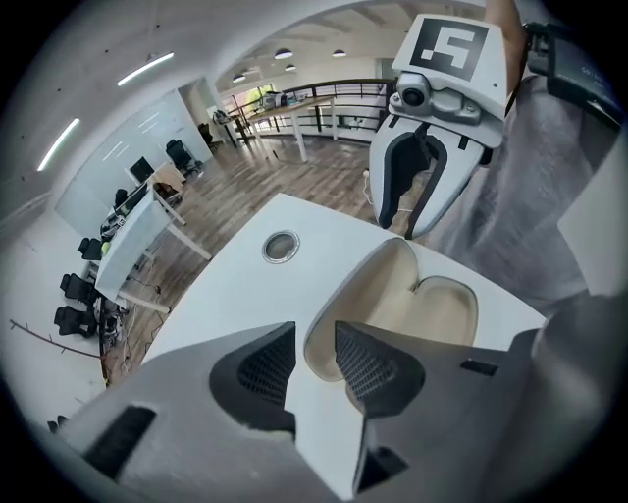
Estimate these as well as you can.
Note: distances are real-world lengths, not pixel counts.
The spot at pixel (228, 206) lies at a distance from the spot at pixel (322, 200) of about 121.2 centimeters.
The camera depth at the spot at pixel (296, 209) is 29.0 centimeters.
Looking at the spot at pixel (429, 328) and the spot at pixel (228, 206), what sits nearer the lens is the spot at pixel (429, 328).
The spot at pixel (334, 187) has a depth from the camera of 150.9 centimeters.
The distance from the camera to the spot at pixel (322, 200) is 141.9 centimeters.
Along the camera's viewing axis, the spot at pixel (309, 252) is 23.4 centimeters out.
